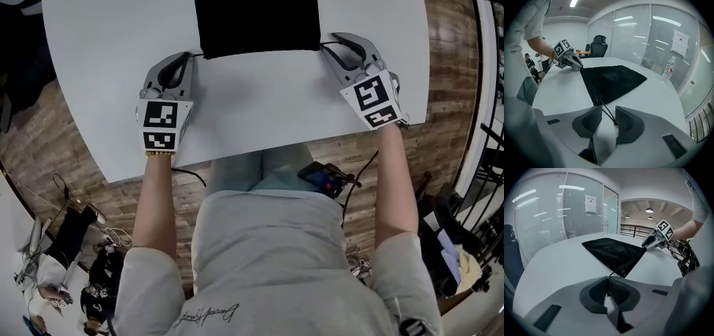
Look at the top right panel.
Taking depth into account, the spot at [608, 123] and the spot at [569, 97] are 13.0 cm apart.
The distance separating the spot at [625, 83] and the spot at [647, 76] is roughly 26.1 cm.
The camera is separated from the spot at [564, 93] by 13.4 cm.
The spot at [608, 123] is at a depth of 9.4 cm.
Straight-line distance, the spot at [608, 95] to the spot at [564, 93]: 14.9 cm.
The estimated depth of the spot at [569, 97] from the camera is 12.8 cm.
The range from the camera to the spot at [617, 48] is 127.1 cm.
